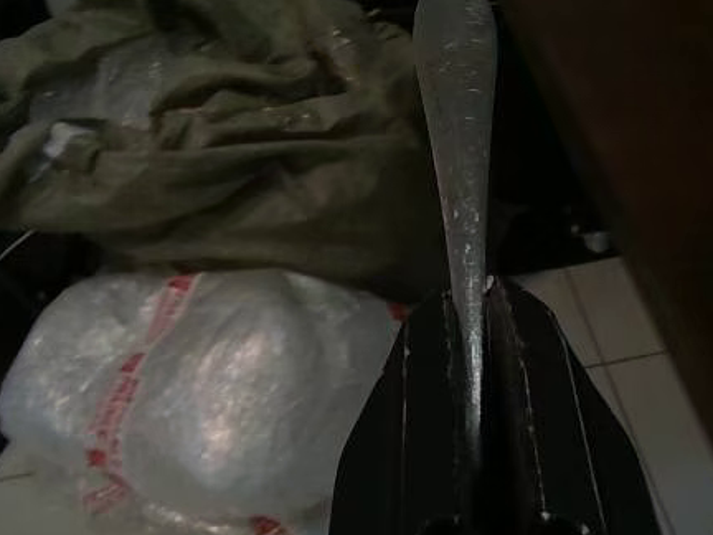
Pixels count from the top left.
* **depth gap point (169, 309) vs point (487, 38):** 25.2 inches
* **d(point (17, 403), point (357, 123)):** 18.6 inches
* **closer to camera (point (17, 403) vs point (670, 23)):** point (670, 23)
